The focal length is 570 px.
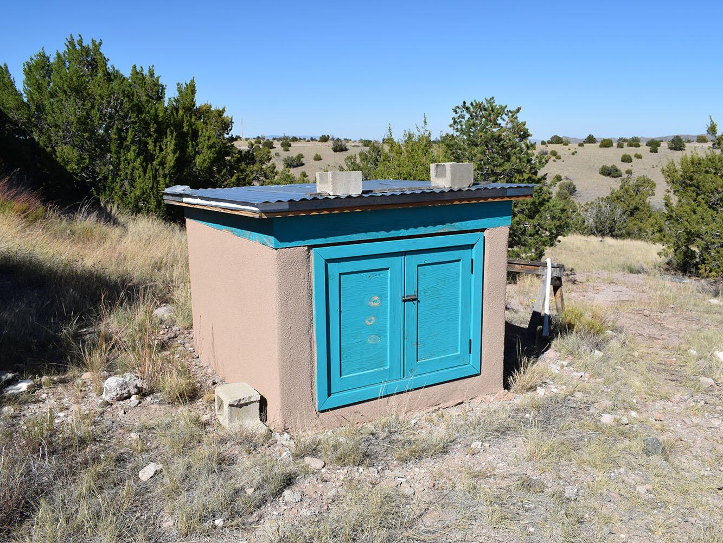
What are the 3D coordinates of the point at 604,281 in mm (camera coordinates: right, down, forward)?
(5605, 219, 13003)

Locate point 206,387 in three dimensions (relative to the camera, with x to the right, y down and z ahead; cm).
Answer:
(-161, 121, 592)

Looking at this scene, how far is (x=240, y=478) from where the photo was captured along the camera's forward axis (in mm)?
4220

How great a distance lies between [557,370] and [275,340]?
3.84 m

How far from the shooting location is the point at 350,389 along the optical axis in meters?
5.08

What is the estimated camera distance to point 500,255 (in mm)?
5741

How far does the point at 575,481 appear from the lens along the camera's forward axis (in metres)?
4.38

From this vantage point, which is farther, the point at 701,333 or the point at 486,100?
the point at 486,100

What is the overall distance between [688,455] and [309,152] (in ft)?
163

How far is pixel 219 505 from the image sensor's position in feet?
12.6

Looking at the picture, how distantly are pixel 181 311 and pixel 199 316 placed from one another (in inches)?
57.0

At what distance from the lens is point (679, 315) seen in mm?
9607

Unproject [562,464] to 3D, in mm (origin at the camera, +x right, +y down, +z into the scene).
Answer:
(1651, 1585, 4643)

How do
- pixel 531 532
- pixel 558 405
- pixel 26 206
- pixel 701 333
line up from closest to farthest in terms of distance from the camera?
1. pixel 531 532
2. pixel 558 405
3. pixel 701 333
4. pixel 26 206

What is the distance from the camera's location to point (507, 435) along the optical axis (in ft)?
16.9

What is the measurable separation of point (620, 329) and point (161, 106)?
1206cm

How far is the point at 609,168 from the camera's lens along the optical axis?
47.2 metres

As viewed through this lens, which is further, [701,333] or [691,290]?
[691,290]

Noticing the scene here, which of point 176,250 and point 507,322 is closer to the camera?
point 507,322

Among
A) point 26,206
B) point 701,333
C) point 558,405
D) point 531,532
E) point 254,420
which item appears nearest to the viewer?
point 531,532

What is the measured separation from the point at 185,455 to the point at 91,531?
102 centimetres

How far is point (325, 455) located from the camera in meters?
4.54

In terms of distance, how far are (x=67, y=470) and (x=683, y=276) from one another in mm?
14008
